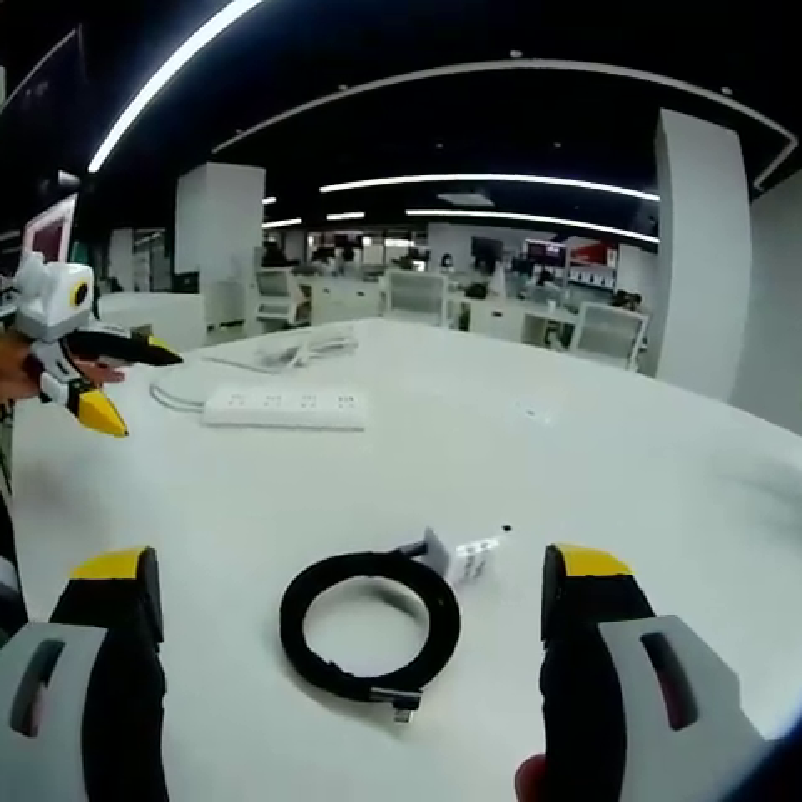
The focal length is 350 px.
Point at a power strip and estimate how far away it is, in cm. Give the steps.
Pixel: (266, 405)
Opposite edges: (206, 404), (366, 410)
Apparent size = √((366 − 206)² + (410 − 404)²) = 160 px
True size ≈ 20.5 cm
Distance from the camera = focal length × true size / apparent size = 350 × 20.5 / 160 = 44.8 cm
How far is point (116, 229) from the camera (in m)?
4.133
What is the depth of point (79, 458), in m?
0.321
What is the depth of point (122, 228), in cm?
418.3
